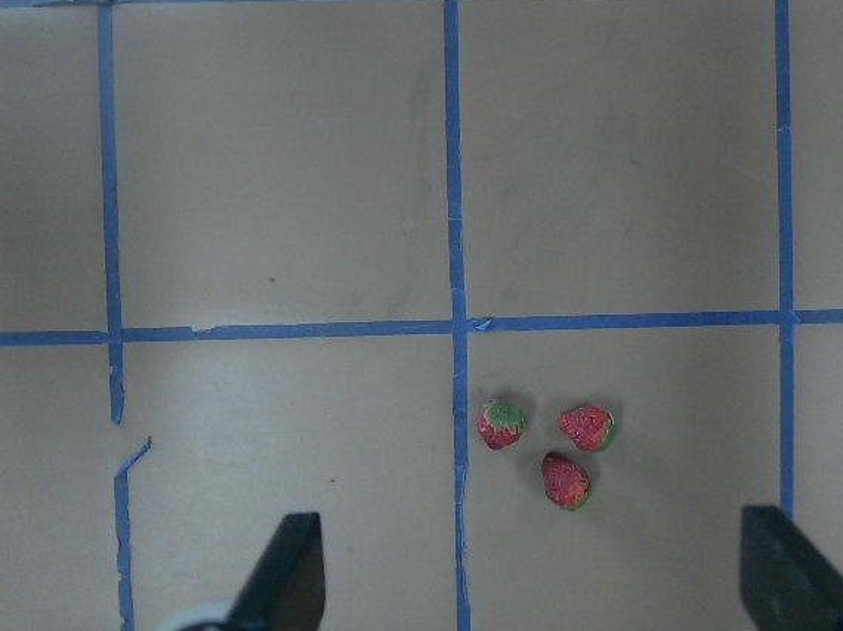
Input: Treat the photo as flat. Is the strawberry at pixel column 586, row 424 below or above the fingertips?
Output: above
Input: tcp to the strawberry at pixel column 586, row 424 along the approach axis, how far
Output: 30.4 centimeters
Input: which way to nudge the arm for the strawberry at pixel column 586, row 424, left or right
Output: right
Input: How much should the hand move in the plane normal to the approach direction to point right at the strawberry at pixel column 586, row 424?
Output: right 6.0 centimeters, then down 7.4 centimeters
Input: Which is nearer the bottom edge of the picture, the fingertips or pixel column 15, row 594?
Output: pixel column 15, row 594
